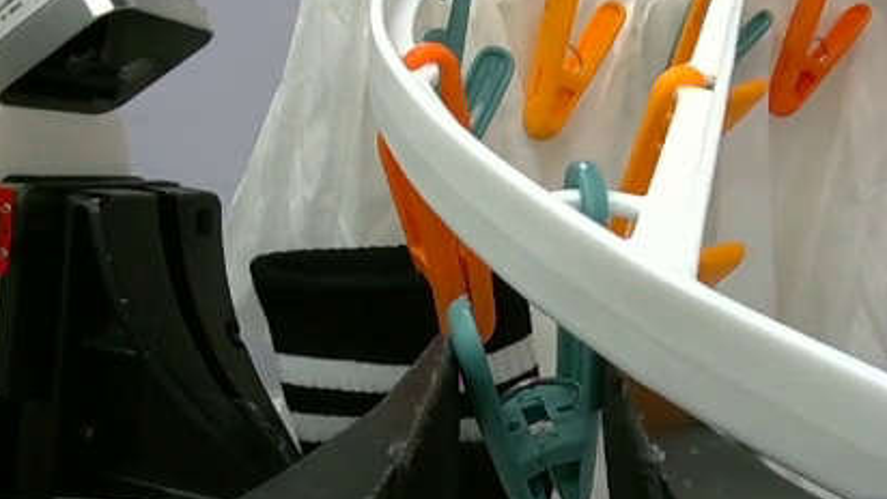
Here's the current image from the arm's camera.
**Question:** How far must the end effector move forward until its tips are level with the orange clip @ x=560, y=65, in m? No need to be exact. Digits only.
**Answer:** 0.17

**Question:** Should the end effector go left or right so it's aligned with the orange clip @ x=560, y=65?
**Answer:** right

**Question:** Estimate the distance from the fingertips to the teal clip @ x=537, y=429. Give it in m. No need to be exact. Digits only.
**Answer:** 0.01

